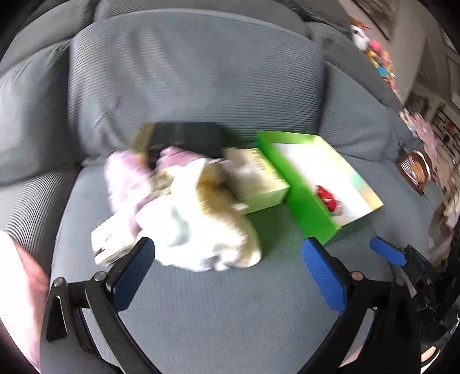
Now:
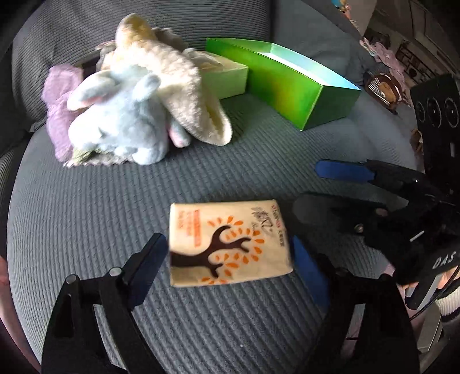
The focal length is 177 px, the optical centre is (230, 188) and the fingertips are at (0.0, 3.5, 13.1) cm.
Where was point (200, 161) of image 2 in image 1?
[230, 278]
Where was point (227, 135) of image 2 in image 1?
[256, 259]
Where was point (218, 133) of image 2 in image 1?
[247, 259]
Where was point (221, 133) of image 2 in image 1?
[249, 259]
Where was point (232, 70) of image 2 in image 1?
[272, 191]
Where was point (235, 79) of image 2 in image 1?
[272, 198]
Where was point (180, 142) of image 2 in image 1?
[221, 269]
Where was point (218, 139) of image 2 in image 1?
[247, 262]
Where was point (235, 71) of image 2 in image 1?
[274, 192]
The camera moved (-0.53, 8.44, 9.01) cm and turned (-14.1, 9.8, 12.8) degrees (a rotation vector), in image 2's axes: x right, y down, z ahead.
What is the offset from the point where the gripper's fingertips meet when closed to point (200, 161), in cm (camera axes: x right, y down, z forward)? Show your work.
Same point in image 1: (230, 278)
Lens distortion: too large to triangulate
Estimated depth ~ 14.2 cm
Right of the camera = (x - centre x) * depth / focal length = (200 - 230) * 14.2 / 177 = -2.4 cm
Down from the camera = (y - centre y) * depth / focal length = (161 - 188) * 14.2 / 177 = -2.2 cm
Offset = (right, down, depth) - fingertips = (-2.4, -2.2, 14.2) - (0.0, 3.5, 13.1) = (-2.4, -5.7, 1.1) cm
Between the fingers? no
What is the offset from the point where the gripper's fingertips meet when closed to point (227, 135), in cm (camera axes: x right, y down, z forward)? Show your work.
Same point in image 1: (256, 259)
Lens distortion: too large to triangulate
Estimated depth ~ 15.6 cm
Right of the camera = (x - centre x) * depth / focal length = (227 - 230) * 15.6 / 177 = -0.3 cm
Down from the camera = (y - centre y) * depth / focal length = (135 - 188) * 15.6 / 177 = -4.7 cm
Offset = (right, down, depth) - fingertips = (-0.3, -4.7, 15.6) - (0.0, 3.5, 13.1) = (-0.3, -8.2, 2.5) cm
Between the fingers? no
